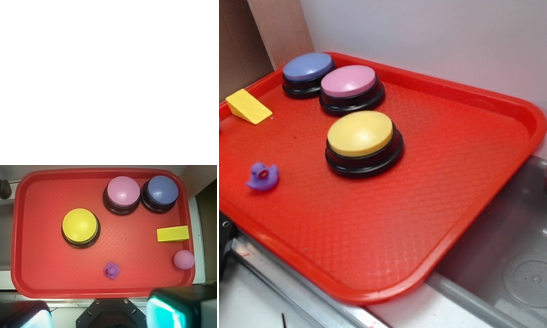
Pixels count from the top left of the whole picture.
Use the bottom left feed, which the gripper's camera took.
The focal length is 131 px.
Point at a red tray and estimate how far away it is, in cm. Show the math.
Position in the image: (40, 272)
Edge pixels: (12, 234), (191, 232)
Size in pixels = sqrt((191 - 12)^2 + (234 - 232)^2) = 179 px
Actual size: about 40.5 cm
Distance = focal length * actual size / size in pixels = 131 * 40.5 / 179 = 29.6 cm
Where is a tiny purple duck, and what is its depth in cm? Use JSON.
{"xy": [112, 270], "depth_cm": 26.5}
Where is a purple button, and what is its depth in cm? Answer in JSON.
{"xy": [162, 192], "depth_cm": 27.1}
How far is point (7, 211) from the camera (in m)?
0.30
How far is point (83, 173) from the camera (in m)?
0.30
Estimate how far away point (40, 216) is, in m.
0.30
